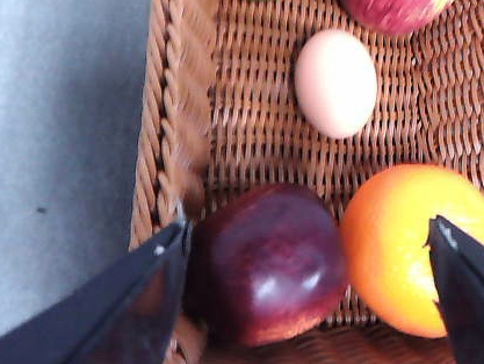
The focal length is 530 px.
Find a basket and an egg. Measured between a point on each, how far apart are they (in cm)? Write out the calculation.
Basket: pixel (225, 130), depth ~ 27.5 cm
Egg: pixel (334, 71), depth ~ 26.9 cm
Offset in the image plane ~ 6.4 cm
Depth offset = 27.5 - 26.9 = 0.6 cm
Distance = sqrt(offset in the image plane**2 + depth offset**2) = sqrt(6.4**2 + 0.6**2) = 6.4 cm
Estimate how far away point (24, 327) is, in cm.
8.1
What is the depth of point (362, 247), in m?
0.23
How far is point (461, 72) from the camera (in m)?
0.31
